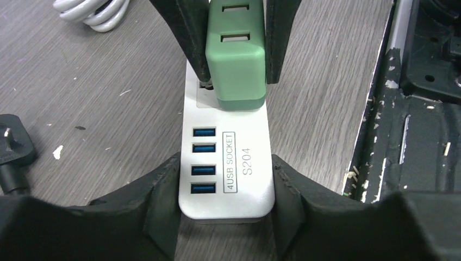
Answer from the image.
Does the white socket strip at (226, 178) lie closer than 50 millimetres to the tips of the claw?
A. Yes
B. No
A
